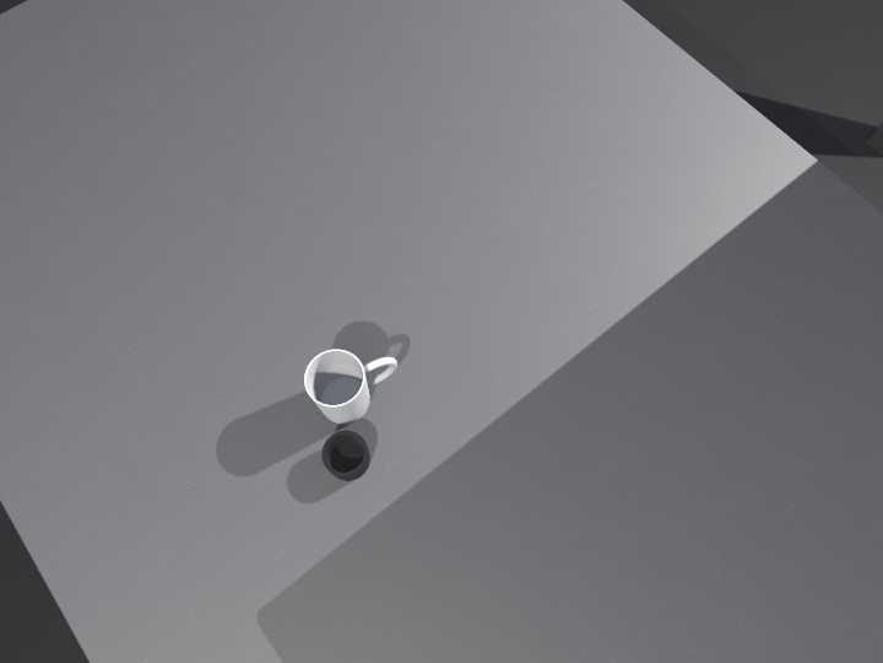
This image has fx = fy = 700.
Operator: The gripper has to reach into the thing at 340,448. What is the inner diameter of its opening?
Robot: 46 mm.
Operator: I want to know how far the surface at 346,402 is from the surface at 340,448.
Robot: 95 mm.
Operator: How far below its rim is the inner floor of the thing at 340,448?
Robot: 34 mm.
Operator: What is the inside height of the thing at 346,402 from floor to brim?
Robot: 87 mm.
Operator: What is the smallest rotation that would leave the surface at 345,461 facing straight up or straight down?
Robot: 0 deg.
